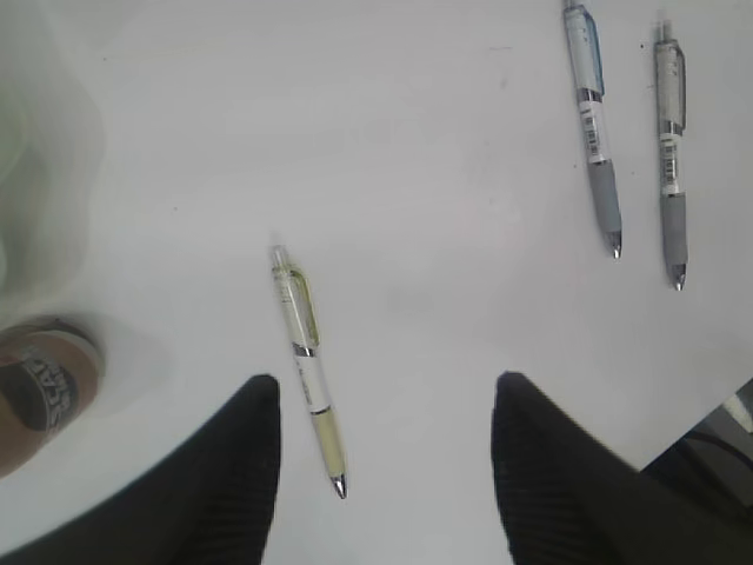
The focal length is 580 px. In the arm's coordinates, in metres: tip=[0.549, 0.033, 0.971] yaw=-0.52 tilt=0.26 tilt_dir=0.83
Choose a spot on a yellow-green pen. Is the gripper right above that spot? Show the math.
Yellow-green pen: pixel (308, 365)
Spot straight below the gripper: (361, 277)
Offset right in the image ~ -0.029 m
Offset up in the image ~ -0.049 m
Image right, in the arm's axes = (cos(yaw), sin(yaw)) = (cos(-0.52), sin(-0.52)) = (0.868, -0.497)
Image up, in the arm's axes = (-sin(yaw), cos(yaw)) = (0.497, 0.868)
Move = offset right * image right + offset up * image up = -0.029 * (0.868, -0.497) + (-0.049) * (0.497, 0.868) = (-0.050, -0.028) m
Target = tip + move = (0.549, 0.033) + (-0.050, -0.028) = (0.499, 0.005) m
Length of the move = sqrt((-0.050)**2 + (-0.028)**2) = 0.057 m
Lined up (within 0.02 m)? 0.057 >= 0.02, so no
